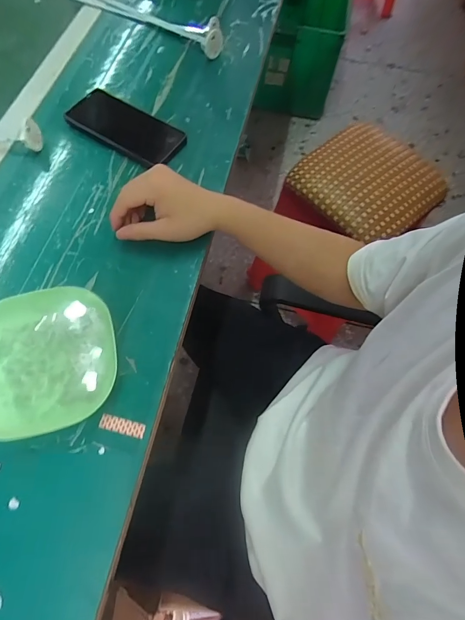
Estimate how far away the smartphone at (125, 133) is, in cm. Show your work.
Opposite edges: (76, 103), (175, 155)
Actual size parallel to the image plane ≈ 15.8 cm
Size in the image = √((175 - 76)² + (155 - 103)²) = 112 px
Focal length ≈ 350 px
Depth = focal length × actual size / size in the image = 350 × 15.8 / 112 = 49.4 cm
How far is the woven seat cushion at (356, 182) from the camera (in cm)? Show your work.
Opposite edges: (323, 143), (417, 224)
Actual size parallel to the image plane ≈ 27.6 cm
Size in the image = √((417 - 323)² + (224 - 143)²) = 124 px
Depth = focal length × actual size / size in the image = 350 × 27.6 / 124 = 77.9 cm
